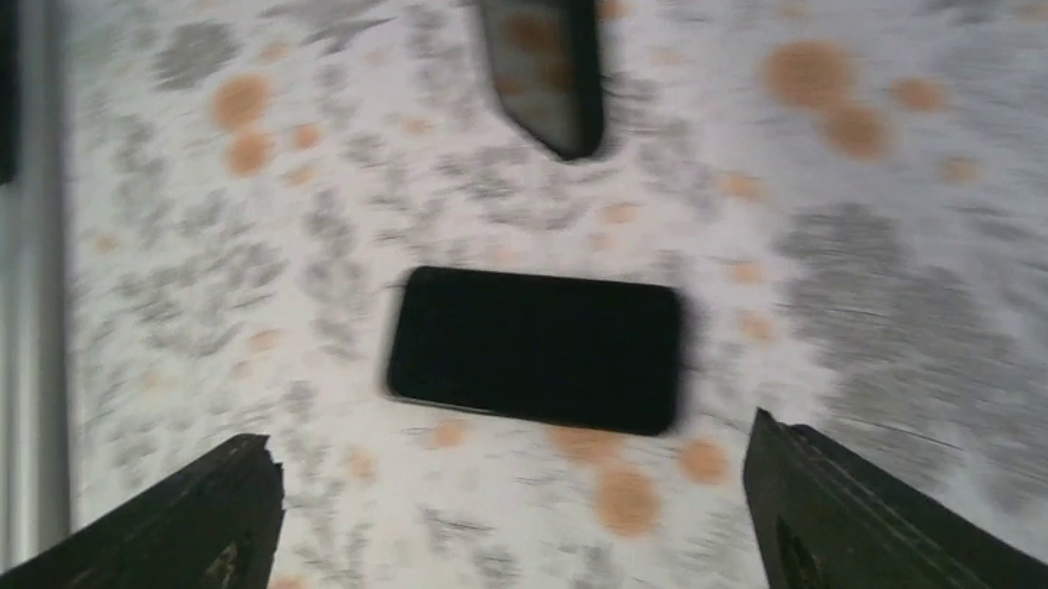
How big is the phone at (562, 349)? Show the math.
Physical size ~ 14.3 cm
Edges: (396, 329), (682, 364)
Size in pixels = sqrt((682 - 396)**2 + (364 - 329)**2) = 288 px
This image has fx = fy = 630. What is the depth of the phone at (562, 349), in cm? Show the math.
Distance = focal length * physical size / size in pixels = 630 * 14.3 / 288 = 31.3 cm
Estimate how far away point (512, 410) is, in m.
0.299
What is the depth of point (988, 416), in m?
0.270
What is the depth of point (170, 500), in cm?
7.1
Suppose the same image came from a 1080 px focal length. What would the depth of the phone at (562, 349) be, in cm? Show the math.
Distance = focal length * physical size / size in pixels = 1080 * 14.3 / 288 = 53.6 cm
